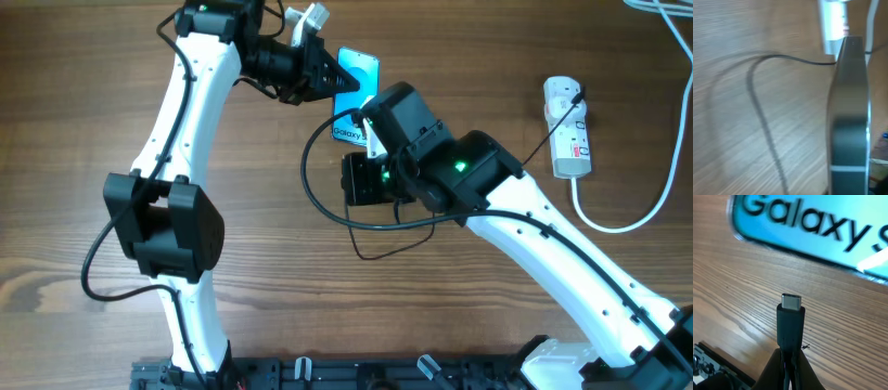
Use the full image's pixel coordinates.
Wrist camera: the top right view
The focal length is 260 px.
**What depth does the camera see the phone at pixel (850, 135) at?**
5.5 centimeters.

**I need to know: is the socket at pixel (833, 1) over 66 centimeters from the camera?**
No.

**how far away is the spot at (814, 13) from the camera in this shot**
47.9 centimeters.

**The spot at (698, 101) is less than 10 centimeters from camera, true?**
No.

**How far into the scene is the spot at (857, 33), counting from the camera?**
62.4 centimeters.

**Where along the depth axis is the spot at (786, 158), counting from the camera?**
45.9 centimeters.

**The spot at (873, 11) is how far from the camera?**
68.3 centimeters.

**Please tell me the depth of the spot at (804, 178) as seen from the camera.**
51.1 centimeters.

